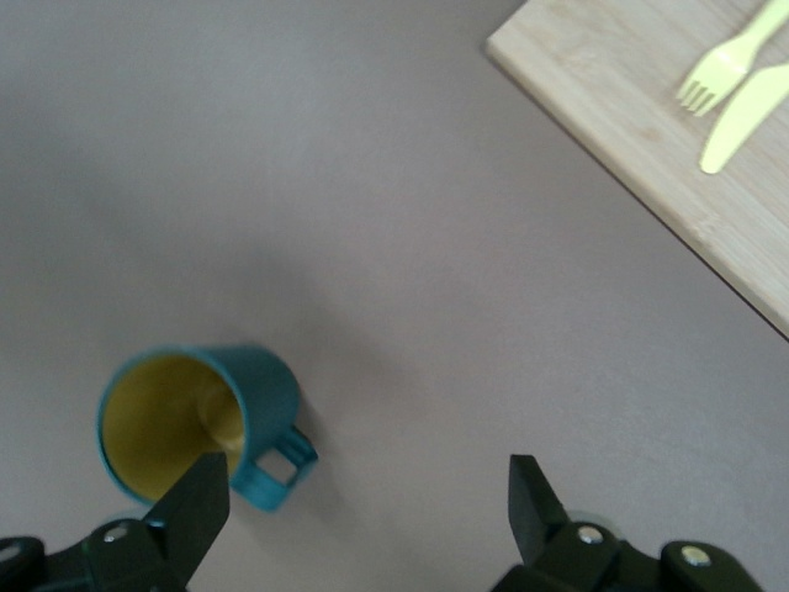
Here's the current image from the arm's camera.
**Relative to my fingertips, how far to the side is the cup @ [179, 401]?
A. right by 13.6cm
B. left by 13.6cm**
B

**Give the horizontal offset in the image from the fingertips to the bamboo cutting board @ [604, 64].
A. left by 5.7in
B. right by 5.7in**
B

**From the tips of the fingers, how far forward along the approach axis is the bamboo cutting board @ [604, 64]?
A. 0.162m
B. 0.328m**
A

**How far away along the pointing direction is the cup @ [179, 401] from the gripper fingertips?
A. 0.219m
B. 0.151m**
B

